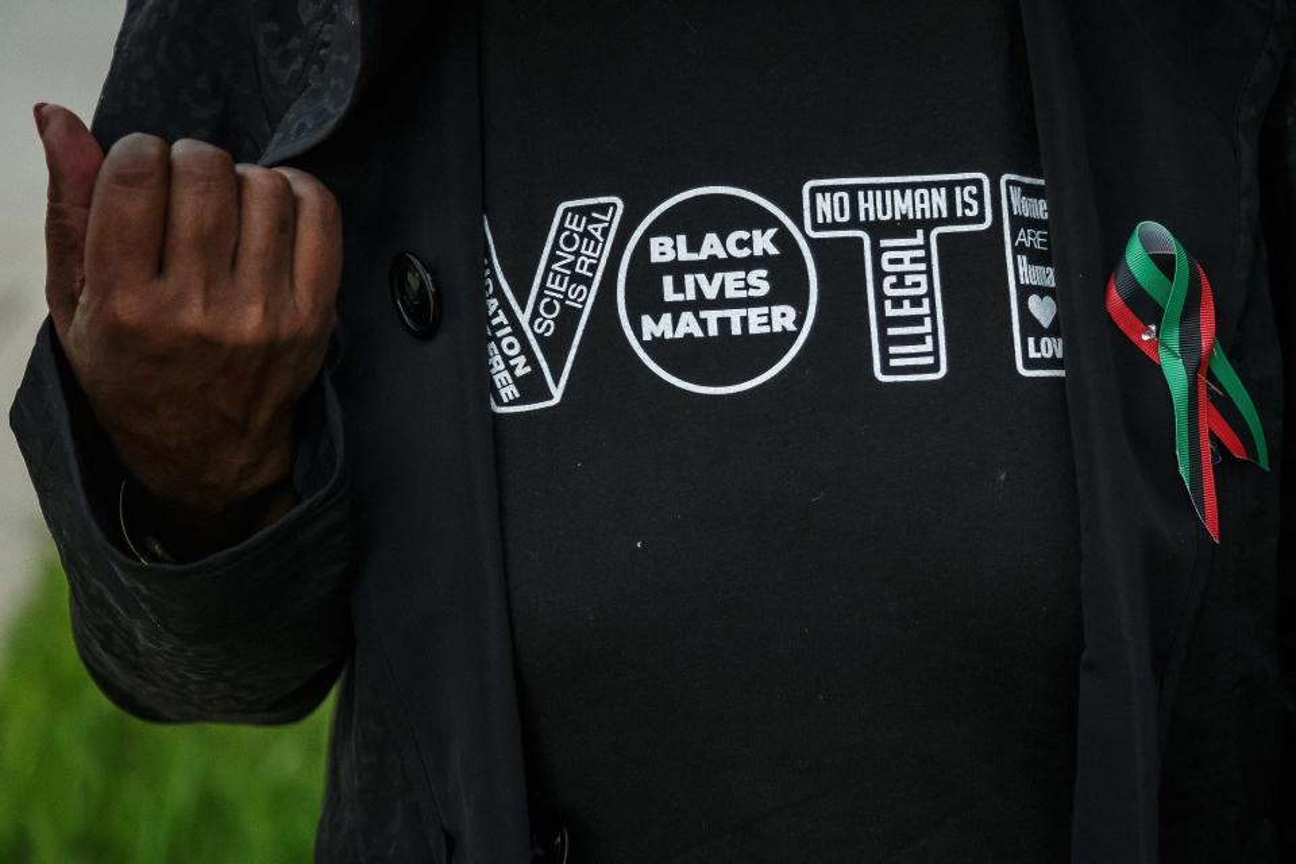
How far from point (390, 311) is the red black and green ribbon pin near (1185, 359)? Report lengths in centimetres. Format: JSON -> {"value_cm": 24.5}
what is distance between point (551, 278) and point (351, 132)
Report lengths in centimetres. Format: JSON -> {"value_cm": 7.7}
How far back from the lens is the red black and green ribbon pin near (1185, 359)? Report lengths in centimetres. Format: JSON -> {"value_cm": 82.6}
